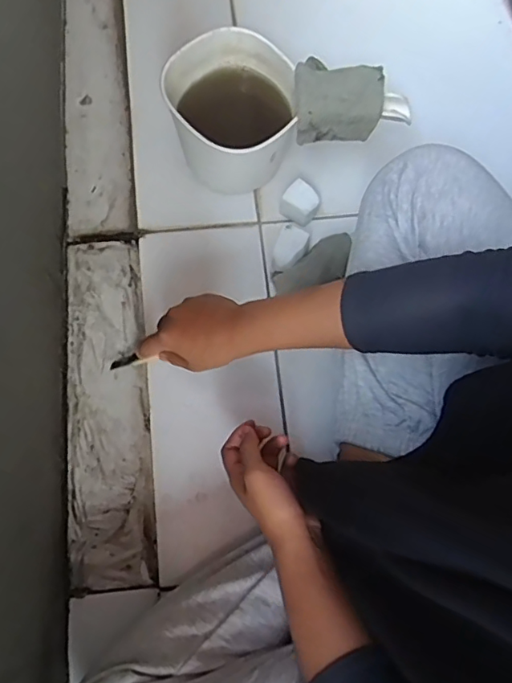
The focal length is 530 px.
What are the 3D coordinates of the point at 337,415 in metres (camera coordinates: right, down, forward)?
(0.079, 0.071, 0.519)

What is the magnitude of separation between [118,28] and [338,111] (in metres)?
0.37

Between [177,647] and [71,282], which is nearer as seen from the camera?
[177,647]

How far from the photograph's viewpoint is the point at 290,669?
16.09 inches

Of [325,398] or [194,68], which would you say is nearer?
[325,398]

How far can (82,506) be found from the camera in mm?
575

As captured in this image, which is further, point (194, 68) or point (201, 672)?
point (194, 68)

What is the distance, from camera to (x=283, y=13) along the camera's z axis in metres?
0.76

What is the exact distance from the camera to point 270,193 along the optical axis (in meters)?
0.66

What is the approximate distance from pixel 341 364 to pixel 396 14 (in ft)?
1.80

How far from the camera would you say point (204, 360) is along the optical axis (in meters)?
0.52

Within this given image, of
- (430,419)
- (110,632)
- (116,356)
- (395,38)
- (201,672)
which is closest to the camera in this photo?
(201,672)

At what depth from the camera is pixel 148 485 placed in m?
0.58

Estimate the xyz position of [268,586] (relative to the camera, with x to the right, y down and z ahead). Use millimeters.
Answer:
(11, 211, 460)

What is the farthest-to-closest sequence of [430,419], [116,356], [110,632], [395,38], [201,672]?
[395,38] → [116,356] → [110,632] → [430,419] → [201,672]

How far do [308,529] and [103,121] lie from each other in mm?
567

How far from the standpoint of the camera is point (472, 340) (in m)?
0.39

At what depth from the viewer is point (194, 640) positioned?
0.43 m

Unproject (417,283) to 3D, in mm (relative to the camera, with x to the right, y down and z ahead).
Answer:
(123, -44, 405)

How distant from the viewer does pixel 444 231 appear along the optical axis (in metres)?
0.45

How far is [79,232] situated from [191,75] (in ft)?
0.75

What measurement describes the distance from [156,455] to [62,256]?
0.27 m

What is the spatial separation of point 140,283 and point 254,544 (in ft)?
1.07
